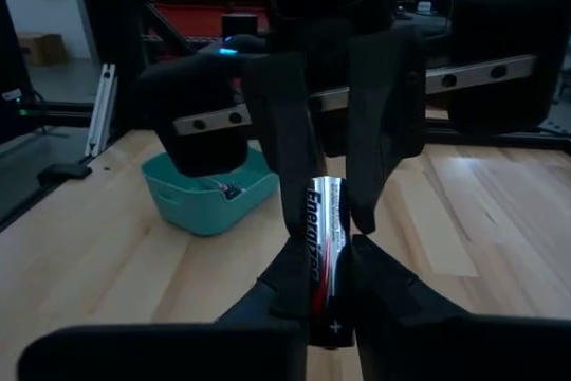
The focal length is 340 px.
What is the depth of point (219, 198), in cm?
31.9
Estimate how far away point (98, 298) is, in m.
0.275
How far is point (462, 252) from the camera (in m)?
0.335
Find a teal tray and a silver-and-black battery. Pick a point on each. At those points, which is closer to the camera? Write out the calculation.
Teal tray: pixel (196, 207), depth ≈ 31.7 cm
Silver-and-black battery: pixel (327, 234), depth ≈ 9.7 cm
Comparison: 9.7 < 31.7
Closer to the camera: silver-and-black battery
